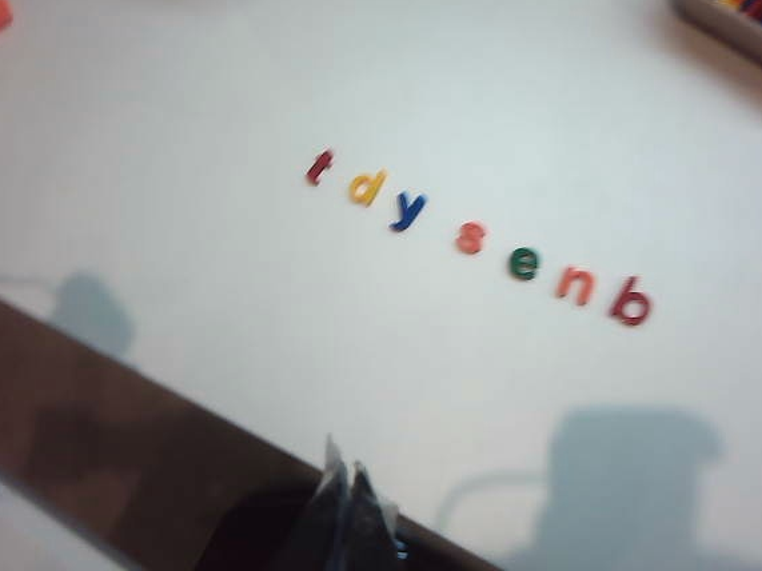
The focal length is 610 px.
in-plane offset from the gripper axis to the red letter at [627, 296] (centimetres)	right by 15.6, down by 16.5
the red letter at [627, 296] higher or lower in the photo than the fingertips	higher
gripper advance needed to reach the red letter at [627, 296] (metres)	0.281
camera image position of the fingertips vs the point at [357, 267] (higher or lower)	lower
